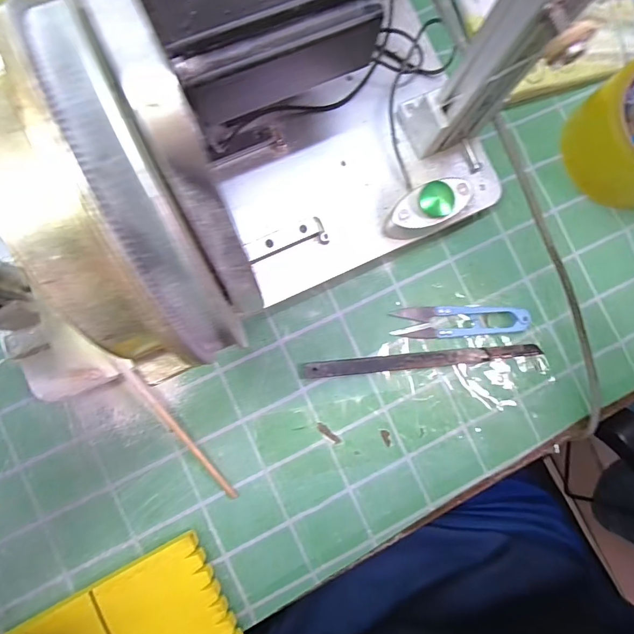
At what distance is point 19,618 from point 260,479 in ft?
0.562

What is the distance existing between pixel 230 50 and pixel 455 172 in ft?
0.588

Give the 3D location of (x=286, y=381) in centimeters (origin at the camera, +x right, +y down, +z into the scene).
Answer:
(-2.2, 4.7, 29.3)

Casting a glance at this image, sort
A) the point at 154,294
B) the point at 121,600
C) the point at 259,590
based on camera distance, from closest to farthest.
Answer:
the point at 154,294 < the point at 121,600 < the point at 259,590

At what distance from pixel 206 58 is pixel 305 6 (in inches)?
2.03

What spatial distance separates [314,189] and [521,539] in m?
0.332

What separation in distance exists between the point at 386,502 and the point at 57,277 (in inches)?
10.36

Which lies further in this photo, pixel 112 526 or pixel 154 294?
pixel 112 526

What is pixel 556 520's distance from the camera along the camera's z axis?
0.356 meters

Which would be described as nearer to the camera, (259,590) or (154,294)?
(154,294)

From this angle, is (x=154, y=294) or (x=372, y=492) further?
(x=372, y=492)

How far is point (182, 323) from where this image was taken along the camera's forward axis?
114mm

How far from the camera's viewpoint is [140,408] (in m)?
0.278

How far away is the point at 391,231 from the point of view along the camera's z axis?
0.921 feet

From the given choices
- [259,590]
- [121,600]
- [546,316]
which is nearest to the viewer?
[121,600]

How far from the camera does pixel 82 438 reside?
27.4cm

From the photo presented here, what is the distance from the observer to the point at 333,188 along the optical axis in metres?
0.287

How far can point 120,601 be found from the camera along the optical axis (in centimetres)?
25.2

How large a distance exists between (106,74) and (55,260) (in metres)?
0.046

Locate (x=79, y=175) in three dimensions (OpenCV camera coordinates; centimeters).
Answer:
(-5.1, -3.0, 8.7)

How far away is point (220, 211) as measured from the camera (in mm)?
109

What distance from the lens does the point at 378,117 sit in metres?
0.294

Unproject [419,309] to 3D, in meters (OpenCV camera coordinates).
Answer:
(0.077, -0.006, 0.304)
